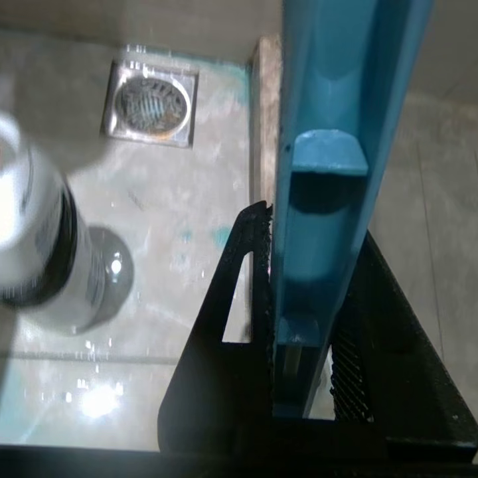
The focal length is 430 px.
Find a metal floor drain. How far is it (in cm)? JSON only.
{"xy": [149, 110], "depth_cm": 47.3}
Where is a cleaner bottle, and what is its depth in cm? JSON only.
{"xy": [2, 224], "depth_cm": 19.5}
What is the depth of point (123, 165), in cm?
44.6
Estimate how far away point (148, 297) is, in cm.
40.9
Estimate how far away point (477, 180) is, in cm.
55.0
